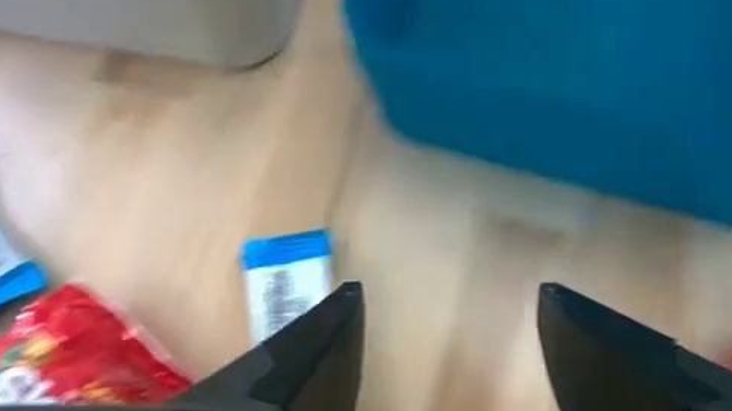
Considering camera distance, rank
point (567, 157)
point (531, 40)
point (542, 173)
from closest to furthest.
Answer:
point (567, 157) → point (542, 173) → point (531, 40)

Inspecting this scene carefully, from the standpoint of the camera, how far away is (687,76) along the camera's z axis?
0.670ft

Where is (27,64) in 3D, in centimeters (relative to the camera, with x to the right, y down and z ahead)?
(-14.8, -6.2, 22.9)

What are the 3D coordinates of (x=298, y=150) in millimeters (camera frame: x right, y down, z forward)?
(-27, -23, 207)

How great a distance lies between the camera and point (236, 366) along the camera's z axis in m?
0.069

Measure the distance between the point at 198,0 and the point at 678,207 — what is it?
0.191 metres

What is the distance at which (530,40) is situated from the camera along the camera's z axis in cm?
21.6

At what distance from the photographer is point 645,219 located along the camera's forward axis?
0.609ft

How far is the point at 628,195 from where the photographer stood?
7.16 inches

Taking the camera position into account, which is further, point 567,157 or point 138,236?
point 138,236

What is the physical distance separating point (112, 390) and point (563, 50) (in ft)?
0.721

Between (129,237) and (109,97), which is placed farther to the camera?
(109,97)

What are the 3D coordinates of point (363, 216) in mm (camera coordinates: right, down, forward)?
(0, 5, 195)

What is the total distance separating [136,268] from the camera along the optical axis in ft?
0.637

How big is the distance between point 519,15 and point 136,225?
0.187m

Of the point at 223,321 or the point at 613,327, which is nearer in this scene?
the point at 613,327

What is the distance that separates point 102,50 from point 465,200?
0.571 feet

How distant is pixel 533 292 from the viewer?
0.591ft

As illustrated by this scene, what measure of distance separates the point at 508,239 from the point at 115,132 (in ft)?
0.552

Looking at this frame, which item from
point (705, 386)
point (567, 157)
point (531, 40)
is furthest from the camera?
point (531, 40)

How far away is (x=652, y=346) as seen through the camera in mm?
69

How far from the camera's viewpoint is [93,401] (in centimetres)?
16.3

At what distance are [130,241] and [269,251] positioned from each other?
0.194ft
